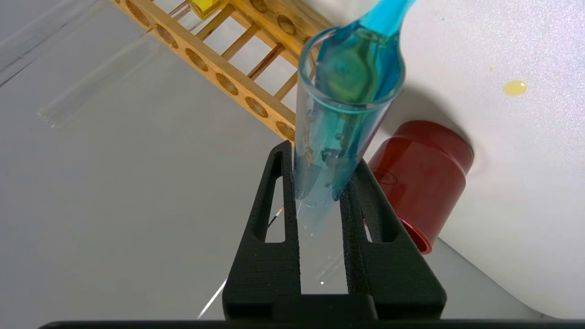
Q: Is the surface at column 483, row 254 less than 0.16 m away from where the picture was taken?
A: No.
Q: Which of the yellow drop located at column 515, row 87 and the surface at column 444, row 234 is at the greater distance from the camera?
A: The surface at column 444, row 234.
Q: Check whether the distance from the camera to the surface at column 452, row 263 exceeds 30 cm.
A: Yes.
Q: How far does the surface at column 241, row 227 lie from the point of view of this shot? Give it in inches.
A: 16.0 in.
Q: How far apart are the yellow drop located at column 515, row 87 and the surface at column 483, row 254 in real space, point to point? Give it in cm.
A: 30.5 cm.
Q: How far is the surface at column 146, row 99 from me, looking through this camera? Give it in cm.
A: 41.6 cm.
